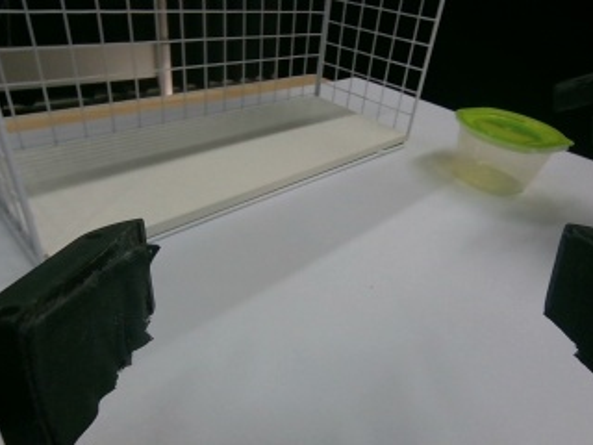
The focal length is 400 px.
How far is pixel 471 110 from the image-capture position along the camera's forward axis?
424 mm

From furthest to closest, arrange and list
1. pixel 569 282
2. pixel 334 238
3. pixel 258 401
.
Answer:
pixel 334 238, pixel 258 401, pixel 569 282

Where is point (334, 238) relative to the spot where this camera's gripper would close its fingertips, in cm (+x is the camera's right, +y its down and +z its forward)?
(1.5, 0.6, 19.9)

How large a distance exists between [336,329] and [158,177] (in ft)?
0.627

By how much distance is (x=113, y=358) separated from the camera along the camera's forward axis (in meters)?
0.075

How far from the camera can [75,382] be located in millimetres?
64

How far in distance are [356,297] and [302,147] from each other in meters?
0.199

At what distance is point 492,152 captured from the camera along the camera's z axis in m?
0.378

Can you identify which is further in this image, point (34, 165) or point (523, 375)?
point (34, 165)

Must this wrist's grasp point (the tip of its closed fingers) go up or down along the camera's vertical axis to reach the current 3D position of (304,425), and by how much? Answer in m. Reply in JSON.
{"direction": "down", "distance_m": 0.087}

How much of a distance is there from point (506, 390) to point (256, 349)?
13.7 cm

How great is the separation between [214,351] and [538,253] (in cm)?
27.1

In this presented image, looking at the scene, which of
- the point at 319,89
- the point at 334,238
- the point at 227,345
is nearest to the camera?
the point at 227,345

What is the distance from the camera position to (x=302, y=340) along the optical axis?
22.6cm

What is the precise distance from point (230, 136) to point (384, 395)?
0.296 meters

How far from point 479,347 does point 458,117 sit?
0.824ft

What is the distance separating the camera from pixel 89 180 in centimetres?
31.1

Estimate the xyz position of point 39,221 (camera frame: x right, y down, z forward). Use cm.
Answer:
(-16.5, -0.1, 26.2)

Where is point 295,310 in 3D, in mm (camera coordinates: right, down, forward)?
(0, 54, 244)

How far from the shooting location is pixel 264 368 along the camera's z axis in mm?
208

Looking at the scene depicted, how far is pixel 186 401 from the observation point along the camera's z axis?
189 mm

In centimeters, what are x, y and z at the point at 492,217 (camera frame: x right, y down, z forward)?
(18.1, -0.4, 36.4)

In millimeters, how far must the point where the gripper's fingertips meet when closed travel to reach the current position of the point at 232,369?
125

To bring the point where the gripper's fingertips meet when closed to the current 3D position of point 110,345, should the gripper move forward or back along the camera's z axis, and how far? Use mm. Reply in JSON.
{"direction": "back", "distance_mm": 38}

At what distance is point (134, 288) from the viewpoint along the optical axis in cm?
8.2

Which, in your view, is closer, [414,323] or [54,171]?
[414,323]

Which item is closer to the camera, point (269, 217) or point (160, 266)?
point (160, 266)
